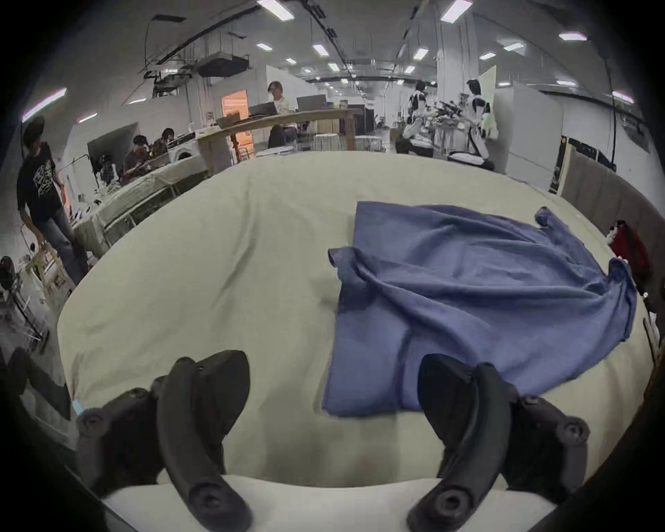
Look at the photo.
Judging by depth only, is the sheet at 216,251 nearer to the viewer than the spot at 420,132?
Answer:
Yes.
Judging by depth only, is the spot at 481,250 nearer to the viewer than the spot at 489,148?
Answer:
Yes.
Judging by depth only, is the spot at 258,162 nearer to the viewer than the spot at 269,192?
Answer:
No.
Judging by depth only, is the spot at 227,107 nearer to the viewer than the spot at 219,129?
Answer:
No.
